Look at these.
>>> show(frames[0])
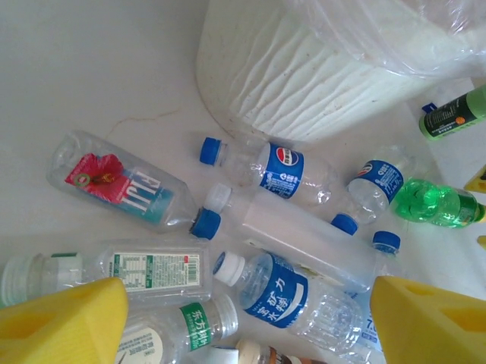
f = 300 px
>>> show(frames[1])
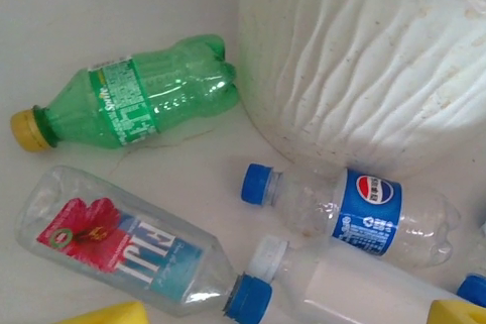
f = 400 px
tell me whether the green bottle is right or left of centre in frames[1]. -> left
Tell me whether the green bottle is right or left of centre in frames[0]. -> right
